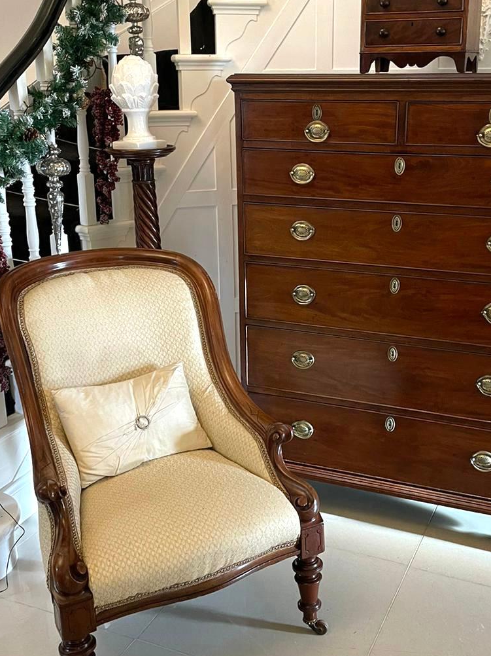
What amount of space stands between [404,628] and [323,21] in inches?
83.3

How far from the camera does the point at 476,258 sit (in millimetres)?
2199

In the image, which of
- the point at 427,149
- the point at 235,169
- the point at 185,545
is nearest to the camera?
the point at 185,545

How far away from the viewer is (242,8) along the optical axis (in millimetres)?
2860

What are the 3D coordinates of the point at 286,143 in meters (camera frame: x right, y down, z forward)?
(0.13, -0.59, 2.37)

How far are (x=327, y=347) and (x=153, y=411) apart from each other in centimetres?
64

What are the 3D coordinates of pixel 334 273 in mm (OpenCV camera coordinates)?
(290, -178, 2413)

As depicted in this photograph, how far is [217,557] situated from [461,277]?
109 centimetres

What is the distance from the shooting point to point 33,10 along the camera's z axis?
4078 mm

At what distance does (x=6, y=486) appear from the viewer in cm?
260

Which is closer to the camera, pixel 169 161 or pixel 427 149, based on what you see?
pixel 427 149

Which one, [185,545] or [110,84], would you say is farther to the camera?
[110,84]

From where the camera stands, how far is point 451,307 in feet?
7.45

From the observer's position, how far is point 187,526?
1.84m

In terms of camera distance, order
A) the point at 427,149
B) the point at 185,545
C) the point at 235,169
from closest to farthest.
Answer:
the point at 185,545
the point at 427,149
the point at 235,169

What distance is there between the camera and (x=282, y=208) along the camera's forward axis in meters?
2.44

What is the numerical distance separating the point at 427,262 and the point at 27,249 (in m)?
1.64

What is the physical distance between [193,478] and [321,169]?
103cm

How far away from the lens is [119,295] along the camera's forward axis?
2.25 metres

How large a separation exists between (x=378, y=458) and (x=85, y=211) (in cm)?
144

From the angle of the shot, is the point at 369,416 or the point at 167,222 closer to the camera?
the point at 369,416

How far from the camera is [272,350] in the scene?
2.59m

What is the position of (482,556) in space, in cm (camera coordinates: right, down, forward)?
(78, 74, 242)
